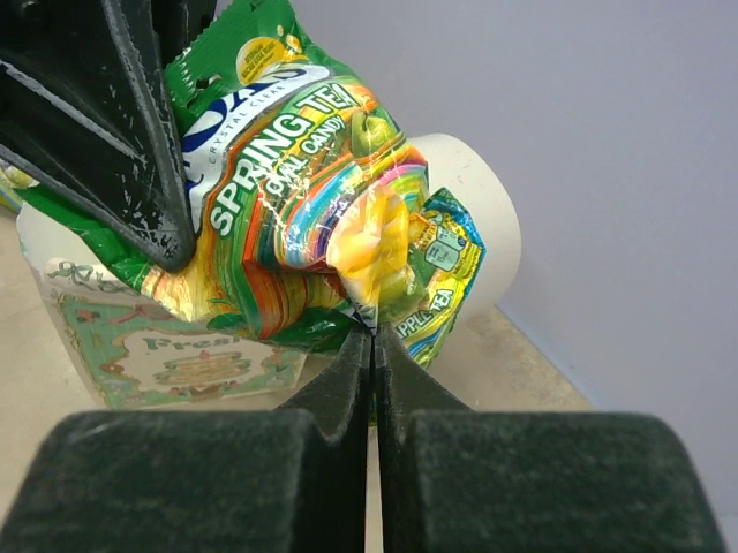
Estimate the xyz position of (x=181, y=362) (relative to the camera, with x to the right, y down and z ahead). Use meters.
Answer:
(-0.178, 0.073, 0.411)

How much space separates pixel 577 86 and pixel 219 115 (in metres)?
0.471

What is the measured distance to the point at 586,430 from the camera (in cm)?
3.4

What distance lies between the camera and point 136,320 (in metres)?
0.337

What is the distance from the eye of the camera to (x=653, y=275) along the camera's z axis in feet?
1.746

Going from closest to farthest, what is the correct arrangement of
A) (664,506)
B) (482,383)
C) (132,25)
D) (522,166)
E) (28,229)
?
(664,506), (132,25), (28,229), (522,166), (482,383)

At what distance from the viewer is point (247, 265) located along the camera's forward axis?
0.133 meters

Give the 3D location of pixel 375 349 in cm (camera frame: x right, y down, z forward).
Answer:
(0.0, 1.7, 11.8)

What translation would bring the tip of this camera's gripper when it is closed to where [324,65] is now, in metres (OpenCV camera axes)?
(-0.016, -0.089, 0.002)

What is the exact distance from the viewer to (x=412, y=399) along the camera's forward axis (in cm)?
8.4

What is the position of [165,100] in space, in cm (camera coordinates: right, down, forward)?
(-6.3, -5.4, 13.3)

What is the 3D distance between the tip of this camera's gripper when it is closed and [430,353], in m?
0.024

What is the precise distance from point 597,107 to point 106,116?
49.8cm

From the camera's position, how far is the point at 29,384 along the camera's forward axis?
0.476 metres

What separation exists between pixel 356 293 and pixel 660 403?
2.101ft

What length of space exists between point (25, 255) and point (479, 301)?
39.7 cm

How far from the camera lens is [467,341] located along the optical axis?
66.7cm

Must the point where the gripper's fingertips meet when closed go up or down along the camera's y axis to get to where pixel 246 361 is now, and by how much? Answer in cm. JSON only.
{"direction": "down", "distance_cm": 6.2}

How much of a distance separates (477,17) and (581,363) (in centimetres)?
49.0

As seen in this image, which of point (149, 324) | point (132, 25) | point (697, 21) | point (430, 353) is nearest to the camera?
point (132, 25)

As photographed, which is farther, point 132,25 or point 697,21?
point 697,21

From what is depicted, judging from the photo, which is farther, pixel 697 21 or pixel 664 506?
pixel 697 21

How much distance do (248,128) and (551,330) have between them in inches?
24.83

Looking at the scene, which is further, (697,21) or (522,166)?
(522,166)

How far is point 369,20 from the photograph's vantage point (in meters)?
0.638

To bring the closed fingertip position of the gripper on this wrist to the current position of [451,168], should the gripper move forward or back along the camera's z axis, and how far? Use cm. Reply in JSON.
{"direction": "forward", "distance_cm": 31.5}

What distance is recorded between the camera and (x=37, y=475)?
1.27 inches
